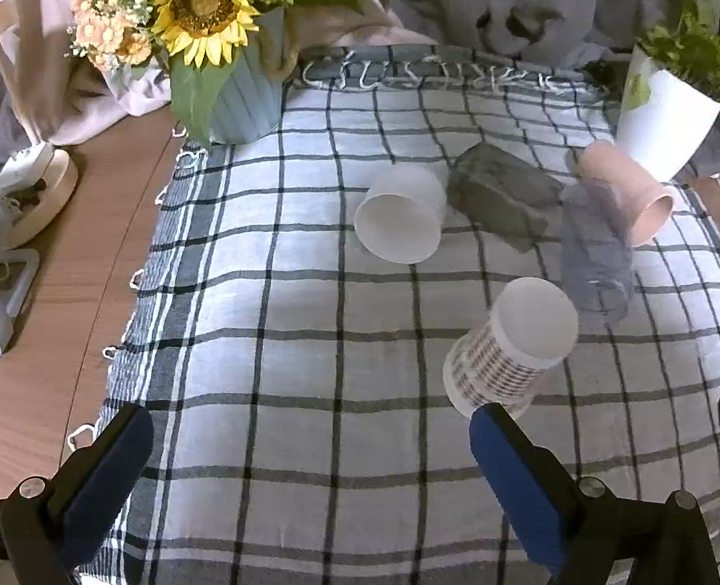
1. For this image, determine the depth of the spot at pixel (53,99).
Approximately 43.2 cm.
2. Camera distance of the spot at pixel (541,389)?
Approximately 26.8 cm.
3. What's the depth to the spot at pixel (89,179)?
Approximately 42.4 cm.
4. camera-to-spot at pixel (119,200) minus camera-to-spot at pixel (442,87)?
Approximately -9.6 cm.
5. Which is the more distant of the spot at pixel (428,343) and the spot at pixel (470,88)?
The spot at pixel (470,88).
